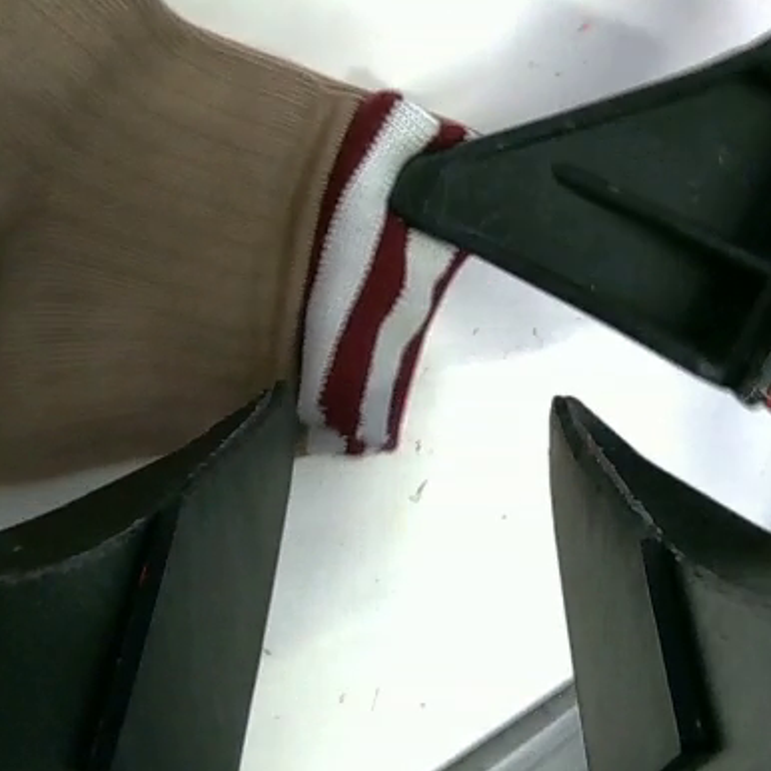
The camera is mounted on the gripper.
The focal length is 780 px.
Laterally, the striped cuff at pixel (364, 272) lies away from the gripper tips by 14 millimeters left.
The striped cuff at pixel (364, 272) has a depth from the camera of 170 millimeters.
